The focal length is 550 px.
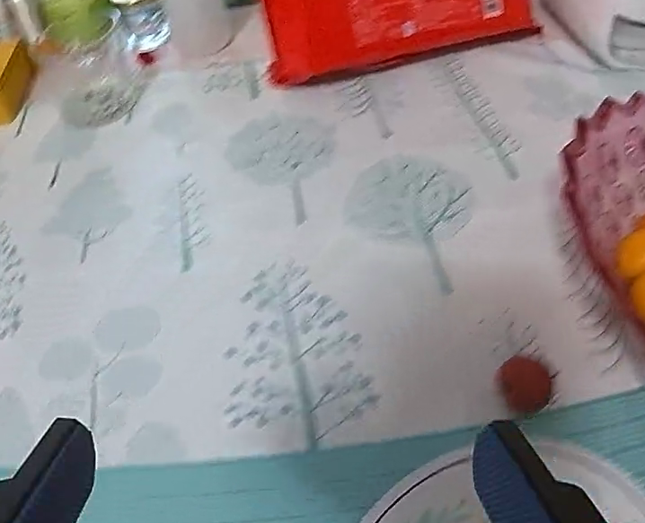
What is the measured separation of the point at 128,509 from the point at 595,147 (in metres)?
0.38

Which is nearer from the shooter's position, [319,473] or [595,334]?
[319,473]

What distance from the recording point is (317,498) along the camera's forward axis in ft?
0.88

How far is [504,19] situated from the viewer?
49.8 cm

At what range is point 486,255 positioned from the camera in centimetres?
36.4

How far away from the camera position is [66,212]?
400mm

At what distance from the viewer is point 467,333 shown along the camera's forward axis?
1.075ft

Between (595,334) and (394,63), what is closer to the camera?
(595,334)

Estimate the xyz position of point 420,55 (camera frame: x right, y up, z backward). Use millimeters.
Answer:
(100, 205, -516)

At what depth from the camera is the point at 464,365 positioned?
31.5 cm

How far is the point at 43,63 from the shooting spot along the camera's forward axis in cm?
52.9

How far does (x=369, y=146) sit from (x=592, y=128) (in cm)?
17.4

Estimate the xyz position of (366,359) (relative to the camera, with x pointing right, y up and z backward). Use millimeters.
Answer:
(26, -57, -319)

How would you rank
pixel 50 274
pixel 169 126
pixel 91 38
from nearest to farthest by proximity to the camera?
1. pixel 50 274
2. pixel 169 126
3. pixel 91 38

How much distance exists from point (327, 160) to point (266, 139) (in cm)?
5.6

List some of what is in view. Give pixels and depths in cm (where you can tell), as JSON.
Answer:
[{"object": "pink glass bowl", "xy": [605, 140]}, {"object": "tablecloth", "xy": [191, 248], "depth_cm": 37.4}]

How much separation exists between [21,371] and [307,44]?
0.34 metres

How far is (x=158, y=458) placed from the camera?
11.11 inches
